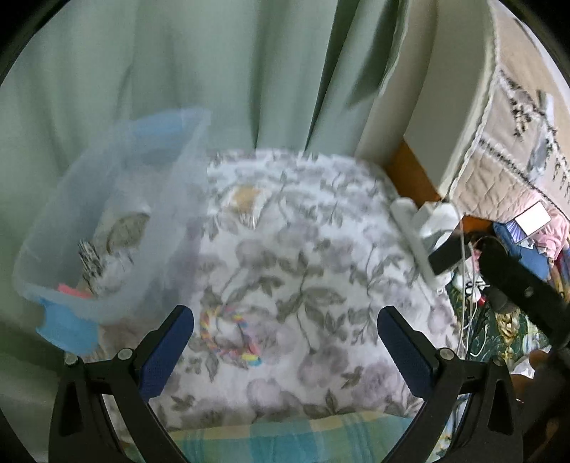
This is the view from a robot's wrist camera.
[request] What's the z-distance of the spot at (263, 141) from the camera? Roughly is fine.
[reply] 0.43 m.
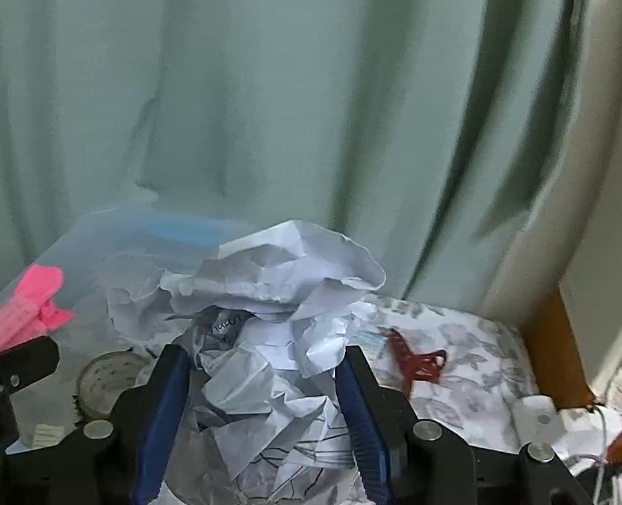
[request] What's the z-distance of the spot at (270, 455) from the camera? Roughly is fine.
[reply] 0.10 m.
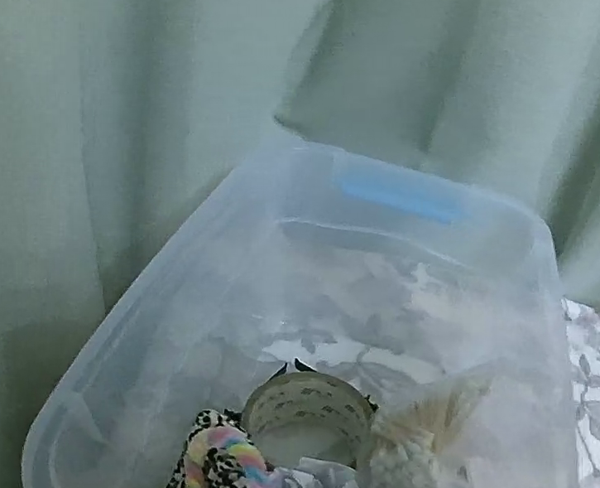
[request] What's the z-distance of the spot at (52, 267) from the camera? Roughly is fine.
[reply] 0.39 m.
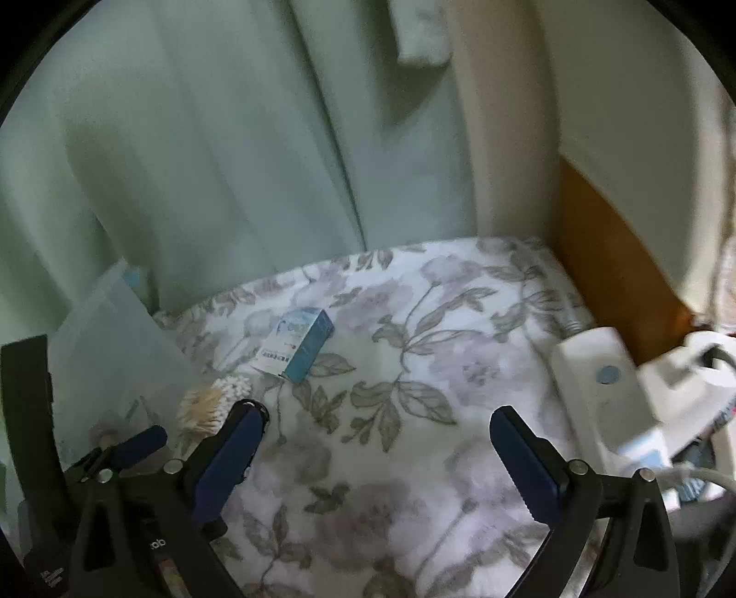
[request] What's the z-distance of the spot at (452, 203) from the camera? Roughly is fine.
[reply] 0.27 m.
